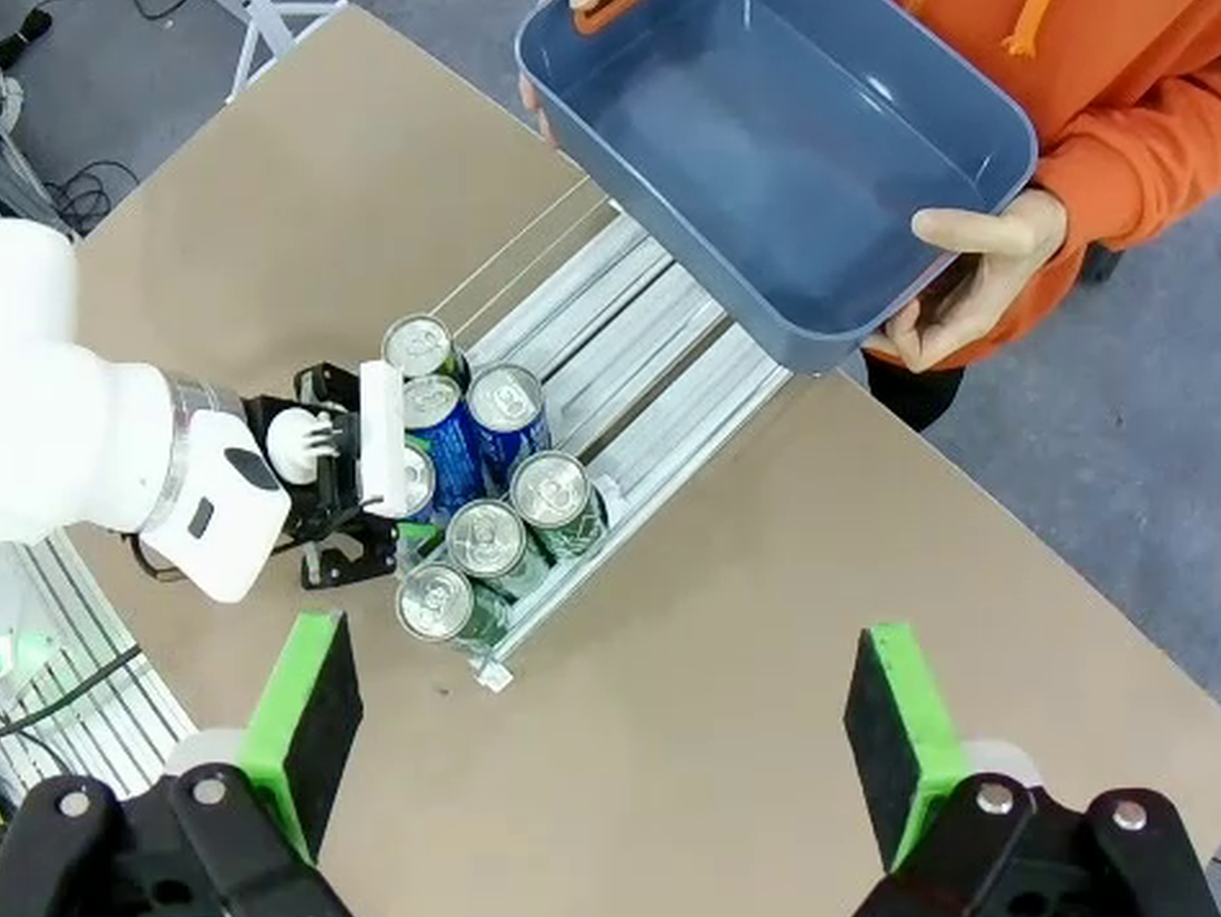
Horizontal move in the image needed to bring the can at (552,495) to the blue tub at (748,96): right.
Toward the can at (552,495), the blue tub at (748,96) must move in the image in this vertical direction: down.
